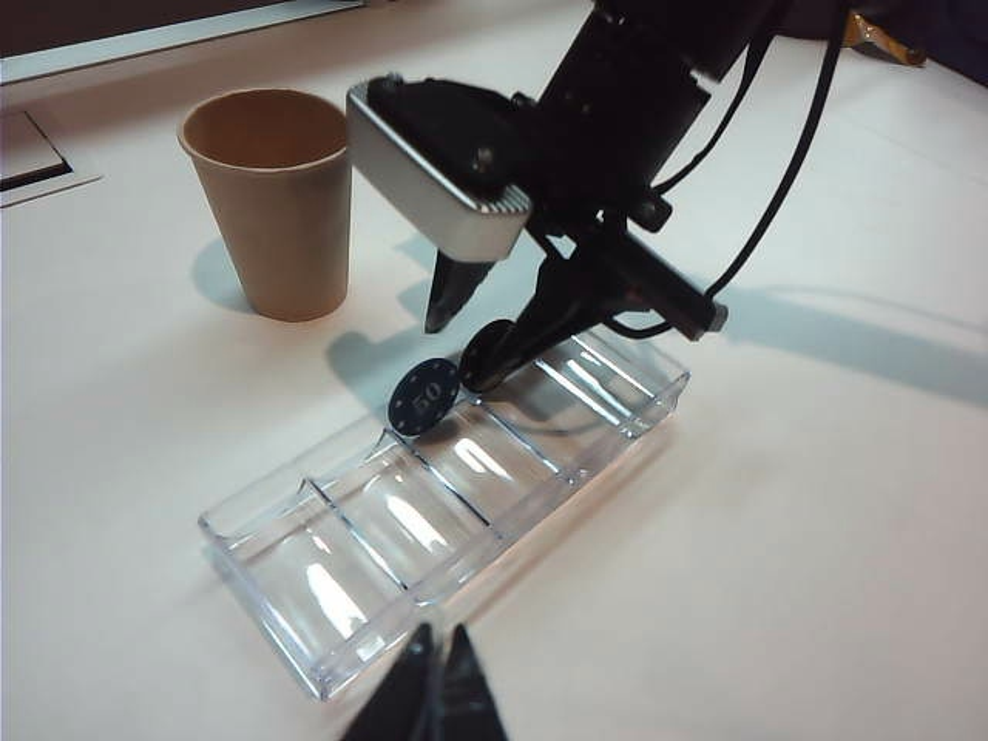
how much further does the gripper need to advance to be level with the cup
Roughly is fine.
29 cm
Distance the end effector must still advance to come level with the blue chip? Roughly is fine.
19 cm
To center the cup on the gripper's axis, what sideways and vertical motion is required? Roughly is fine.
left: 11 cm; up: 1 cm
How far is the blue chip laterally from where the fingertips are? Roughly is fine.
left: 3 cm
